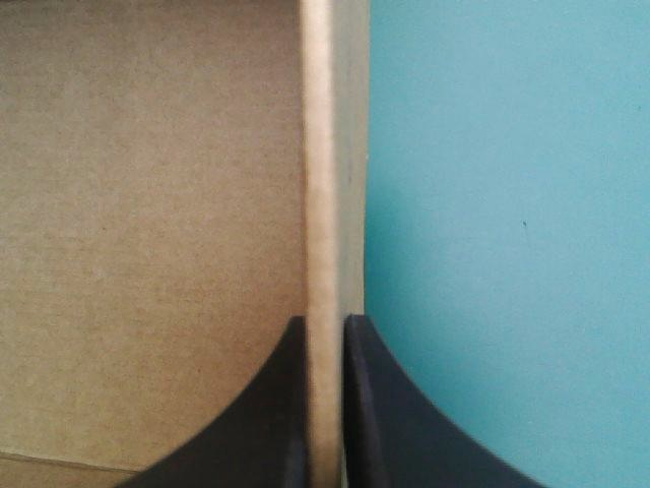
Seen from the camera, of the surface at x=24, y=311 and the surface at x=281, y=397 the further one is the surface at x=24, y=311.
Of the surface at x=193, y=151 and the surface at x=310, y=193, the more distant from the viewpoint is the surface at x=193, y=151.
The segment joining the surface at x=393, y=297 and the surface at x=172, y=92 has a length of 16.1 cm.
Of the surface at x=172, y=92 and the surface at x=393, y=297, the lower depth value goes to the surface at x=172, y=92.
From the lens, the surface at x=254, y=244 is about 16.4 cm away.
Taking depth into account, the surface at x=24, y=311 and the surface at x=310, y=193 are 14.7 cm apart.
